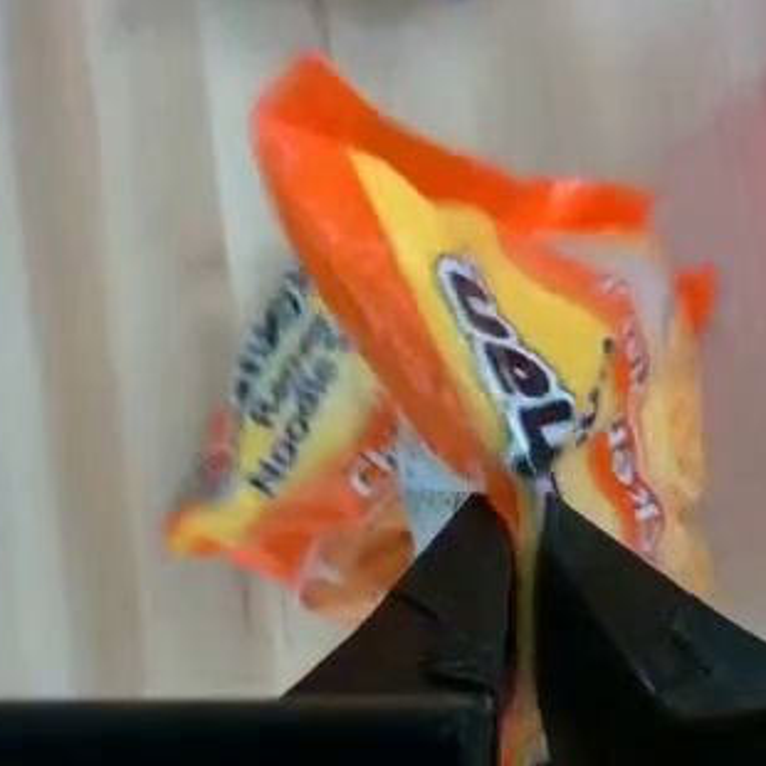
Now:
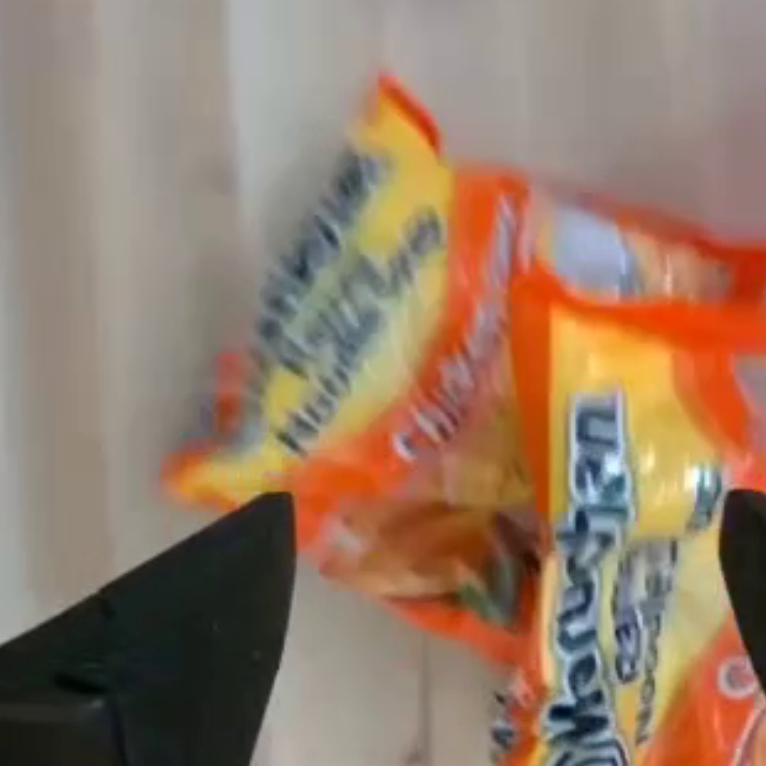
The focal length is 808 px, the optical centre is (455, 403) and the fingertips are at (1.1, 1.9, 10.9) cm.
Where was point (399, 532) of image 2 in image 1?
[370, 559]
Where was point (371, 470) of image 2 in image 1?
[336, 507]
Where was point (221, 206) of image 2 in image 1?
[213, 284]
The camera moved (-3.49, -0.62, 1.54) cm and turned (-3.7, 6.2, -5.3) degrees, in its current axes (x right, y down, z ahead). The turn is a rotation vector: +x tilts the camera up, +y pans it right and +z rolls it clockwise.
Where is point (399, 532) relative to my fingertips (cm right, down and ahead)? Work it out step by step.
Match in image 1: (370, 559)
Lens distortion: small
With the camera's turn undone = (370, 559) rotated by (3.7, -6.2, 5.3) degrees = (270, 495)
Parallax in x = 270 - 399 = -129 px
Pixels from centre = 270 - 455 = -185 px
Depth = (focal length * move right - pixels from centre * move ahead) / parallax = (808 * (-3.49) - (-185) * 1.54) / (-129) = (-2819.92 - (-284.9)) / (-129) = -2535.02 / (-129) = 19.7 cm
Right of the camera = (x - centre x) * depth / focal length = (399 - 455) * 19.7 / 808 = -1.4 cm
Down from the camera = (y - centre y) * depth / focal length = (532 - 403) * 19.7 / 808 = 3.1 cm
Offset = (right, down, depth) - fingertips = (-1.4, 3.1, 19.7) - (1.1, 1.9, 10.9) = (-2.5, 1.2, 8.8) cm
Would the fingertips close on that exact spot? no
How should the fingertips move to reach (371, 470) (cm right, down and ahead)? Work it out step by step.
Match in image 1: (336, 507)
Lens distortion: small
With the camera's turn undone = (336, 507) rotated by (3.7, -6.2, 5.3) degrees = (239, 440)
Parallax in x = 239 - 371 = -132 px
Pixels from centre = 239 - 455 = -216 px
Depth = (focal length * move right - pixels from centre * move ahead) / parallax = (808 * (-3.49) - (-216) * 1.54) / (-132) = (-2819.92 - (-332.64)) / (-132) = -2487.28 / (-132) = 18.8 cm
Right of the camera = (x - centre x) * depth / focal length = (371 - 455) * 18.8 / 808 = -2.0 cm
Down from the camera = (y - centre y) * depth / focal length = (470 - 403) * 18.8 / 808 = 1.6 cm
Offset = (right, down, depth) - fingertips = (-2.0, 1.6, 18.8) - (1.1, 1.9, 10.9) = (-3.1, -0.3, 7.9) cm
Would the fingertips close on that exact spot? no
